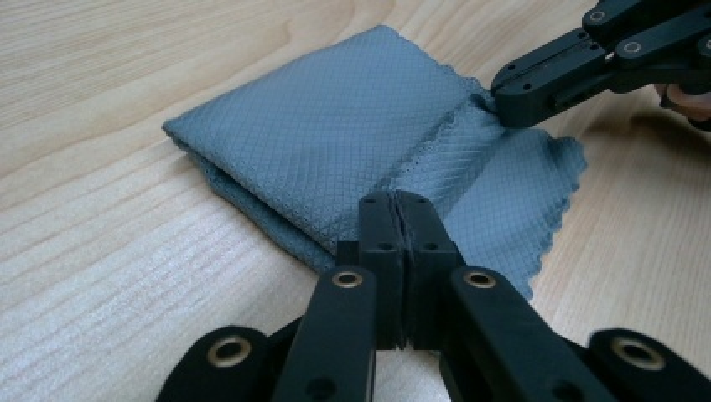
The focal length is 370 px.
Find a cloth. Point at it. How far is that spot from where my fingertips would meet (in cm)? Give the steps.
Where the fingertips would meet: pixel (386, 225), depth ≈ 11.4 cm
Cloth: pixel (336, 118), depth ≈ 13.7 cm
Forward = object depth − fingertip depth = 13.7 − 11.4 = 2.3 cm
Right of the fingertips ≈ -1.7 cm
Down from the fingertips ≈ -3.9 cm
Straight-line distance = √(forward² + right² + down²) = √(2.3² + (-1.7)² + (-3.9)²) = 4.8 cm
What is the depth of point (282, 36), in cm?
17.9
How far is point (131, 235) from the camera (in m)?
0.11
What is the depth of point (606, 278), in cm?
14.5
